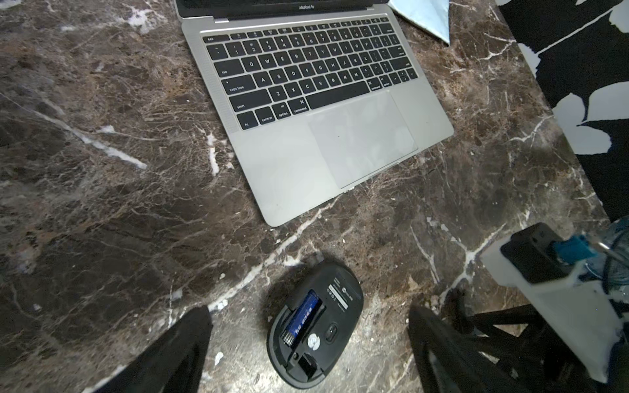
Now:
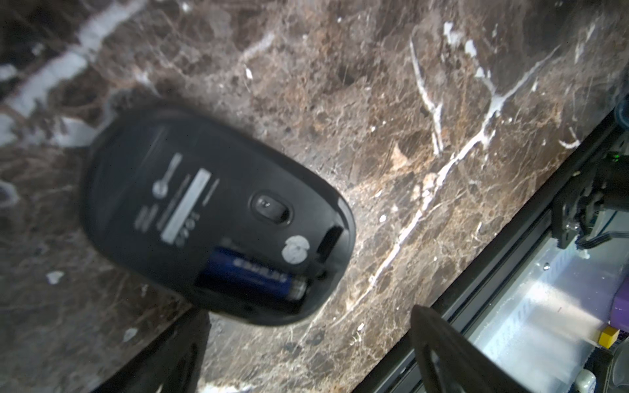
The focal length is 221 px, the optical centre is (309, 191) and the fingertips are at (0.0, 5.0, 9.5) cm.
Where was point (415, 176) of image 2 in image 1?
[424, 295]
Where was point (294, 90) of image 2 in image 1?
[360, 247]
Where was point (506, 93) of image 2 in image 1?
[475, 250]
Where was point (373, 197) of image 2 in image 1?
[400, 305]
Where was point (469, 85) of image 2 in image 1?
[448, 245]
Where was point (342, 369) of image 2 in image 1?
out of view
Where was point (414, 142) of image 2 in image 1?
[420, 275]
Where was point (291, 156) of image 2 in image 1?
[357, 277]
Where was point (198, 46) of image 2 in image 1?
[328, 232]
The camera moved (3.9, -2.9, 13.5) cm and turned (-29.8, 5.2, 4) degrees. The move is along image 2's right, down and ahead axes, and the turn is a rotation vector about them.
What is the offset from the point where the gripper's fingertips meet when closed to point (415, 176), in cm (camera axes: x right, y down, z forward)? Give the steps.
Match in image 1: (424, 295)
Lens distortion: small, but non-square pixels can throw off triangulation
Depth ~ 14.6 cm
Right of the camera = (x - centre x) * depth / focal length = (415 - 309) * 14.6 / 221 = 7.0 cm
Down from the camera = (y - centre y) * depth / focal length = (176 - 191) * 14.6 / 221 = -1.0 cm
Offset = (right, down, depth) - fingertips = (7.0, -1.0, 14.6) - (0.0, 5.0, 9.5) = (7.0, -6.0, 5.1) cm
Between the fingers? no
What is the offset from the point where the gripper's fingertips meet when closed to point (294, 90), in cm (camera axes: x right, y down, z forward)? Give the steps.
Match in image 1: (360, 247)
Lens distortion: small
Corrected for the turn = (360, 247) rotated by (29.8, -5.2, -4) degrees = (339, 126)
Shift in x = 339 - 294 = 45 px
Pixels from centre = 339 - 309 = 30 px
Depth = (focal length * move right - pixels from centre * move ahead) / shift = (221 * 3.9 - 30 * 13.5) / 45 = (861.9 - 405) / 45 = 456.9 / 45 = 10.2 cm
Right of the camera ~ -0.7 cm
Down from the camera ~ -4.3 cm
Offset = (right, down, depth) - fingertips = (-0.7, -4.3, 10.2) - (0.0, 5.0, 9.5) = (-0.7, -9.3, 0.7) cm
Between the fingers? no
